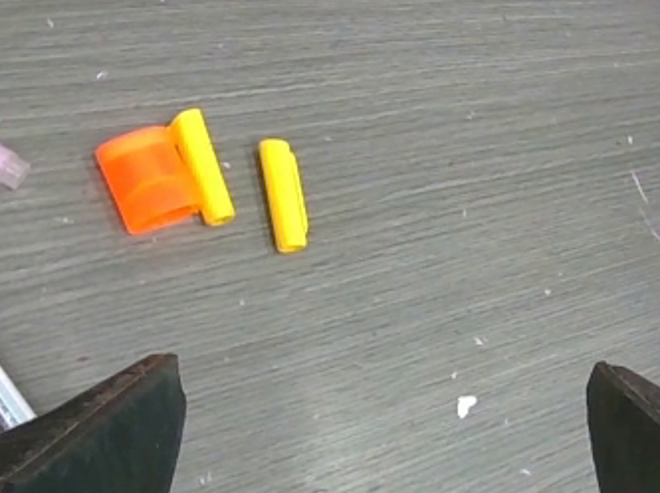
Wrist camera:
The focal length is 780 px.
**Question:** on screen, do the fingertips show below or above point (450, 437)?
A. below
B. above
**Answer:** B. above

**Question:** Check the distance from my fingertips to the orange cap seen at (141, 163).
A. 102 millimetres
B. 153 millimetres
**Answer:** B. 153 millimetres

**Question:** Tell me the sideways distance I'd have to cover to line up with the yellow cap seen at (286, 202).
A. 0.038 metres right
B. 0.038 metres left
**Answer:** B. 0.038 metres left

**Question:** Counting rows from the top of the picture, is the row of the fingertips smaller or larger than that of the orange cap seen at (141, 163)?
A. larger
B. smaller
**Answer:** A. larger

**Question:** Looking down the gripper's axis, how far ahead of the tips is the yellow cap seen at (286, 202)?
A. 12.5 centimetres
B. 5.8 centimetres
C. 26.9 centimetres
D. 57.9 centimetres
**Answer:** A. 12.5 centimetres

